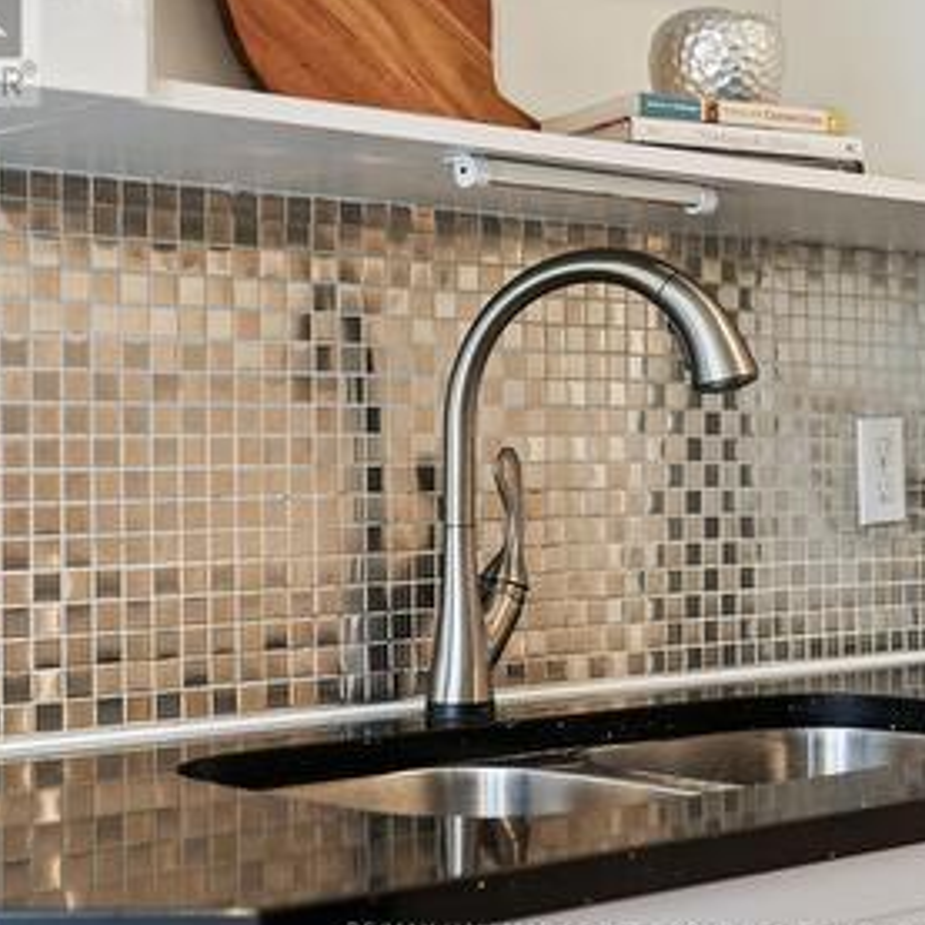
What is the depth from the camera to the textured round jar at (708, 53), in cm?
188.9
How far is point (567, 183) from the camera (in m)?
1.677
